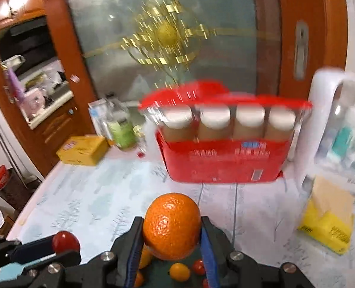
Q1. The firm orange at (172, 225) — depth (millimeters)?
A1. About 99 millimeters from the camera.

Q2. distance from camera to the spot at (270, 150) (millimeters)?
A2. Maybe 327 millimeters.

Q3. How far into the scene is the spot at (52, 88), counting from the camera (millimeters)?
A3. About 1285 millimeters.

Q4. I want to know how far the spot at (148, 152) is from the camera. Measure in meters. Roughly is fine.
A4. Roughly 0.55 meters from the viewpoint.

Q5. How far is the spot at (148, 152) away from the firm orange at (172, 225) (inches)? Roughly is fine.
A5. ~18 inches

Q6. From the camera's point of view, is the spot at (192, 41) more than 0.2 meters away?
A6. yes

